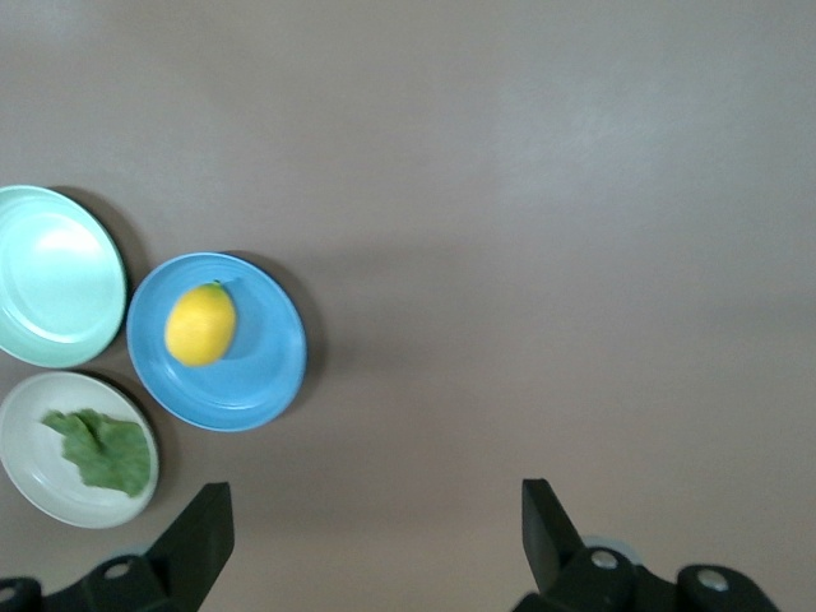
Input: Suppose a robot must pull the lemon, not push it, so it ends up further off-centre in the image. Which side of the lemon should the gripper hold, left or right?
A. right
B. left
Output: B.
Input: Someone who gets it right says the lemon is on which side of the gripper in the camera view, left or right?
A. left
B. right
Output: A.
